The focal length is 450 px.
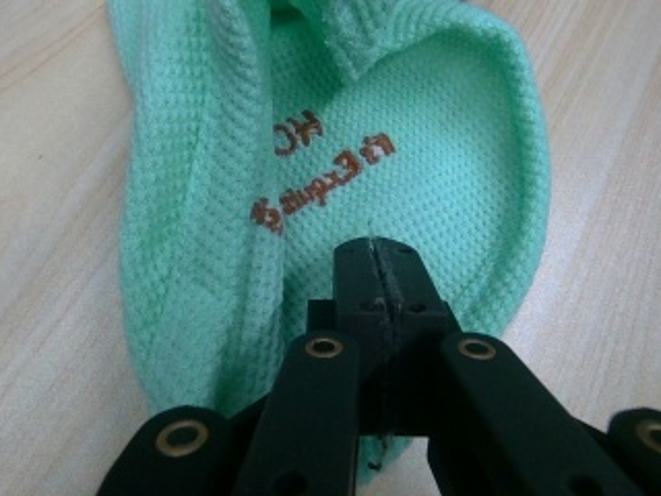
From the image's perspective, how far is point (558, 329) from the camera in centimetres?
11.7

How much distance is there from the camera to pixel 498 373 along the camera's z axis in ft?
0.211

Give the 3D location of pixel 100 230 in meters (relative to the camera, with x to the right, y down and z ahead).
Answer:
(-0.058, -0.004, 0.112)

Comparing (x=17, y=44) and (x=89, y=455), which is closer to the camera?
(x=89, y=455)

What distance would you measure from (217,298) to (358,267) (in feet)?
0.094

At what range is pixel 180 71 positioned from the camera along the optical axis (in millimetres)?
96

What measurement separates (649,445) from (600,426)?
2.69 inches

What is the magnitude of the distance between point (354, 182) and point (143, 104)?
4.8 cm

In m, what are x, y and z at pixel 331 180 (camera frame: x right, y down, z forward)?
(0.000, -0.015, 0.101)

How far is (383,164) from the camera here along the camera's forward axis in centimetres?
10.4

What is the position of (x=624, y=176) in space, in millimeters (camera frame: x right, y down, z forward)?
(87, -21, 132)

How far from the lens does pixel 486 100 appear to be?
112 mm

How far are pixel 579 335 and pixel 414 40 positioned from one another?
8.6 cm

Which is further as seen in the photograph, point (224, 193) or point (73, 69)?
point (73, 69)

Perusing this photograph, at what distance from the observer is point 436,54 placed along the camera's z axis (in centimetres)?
11.1

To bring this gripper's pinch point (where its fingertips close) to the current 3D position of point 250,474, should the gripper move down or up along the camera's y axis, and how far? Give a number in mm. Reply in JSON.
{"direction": "down", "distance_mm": 18}

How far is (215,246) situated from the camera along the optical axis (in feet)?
0.297

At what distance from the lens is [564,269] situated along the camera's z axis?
12.2 cm

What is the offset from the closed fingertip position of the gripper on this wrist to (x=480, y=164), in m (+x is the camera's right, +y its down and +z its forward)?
(0.031, -0.031, 0.011)

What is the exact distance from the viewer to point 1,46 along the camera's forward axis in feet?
0.407

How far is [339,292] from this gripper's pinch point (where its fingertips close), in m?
0.033

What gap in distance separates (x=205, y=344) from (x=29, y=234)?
0.060 m

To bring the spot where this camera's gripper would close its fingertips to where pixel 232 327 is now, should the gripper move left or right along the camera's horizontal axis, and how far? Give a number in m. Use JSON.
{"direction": "left", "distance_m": 0.030}

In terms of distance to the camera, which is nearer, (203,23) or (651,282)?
(203,23)
